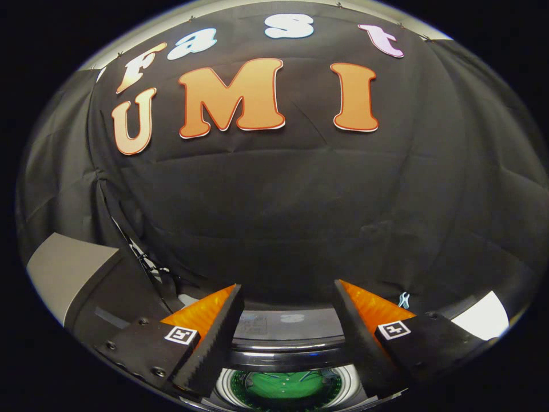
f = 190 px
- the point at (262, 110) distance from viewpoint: 22in
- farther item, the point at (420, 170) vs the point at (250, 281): The point at (250, 281)
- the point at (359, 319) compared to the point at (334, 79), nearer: The point at (359, 319)
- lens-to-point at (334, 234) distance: 28in
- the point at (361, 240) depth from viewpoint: 28in
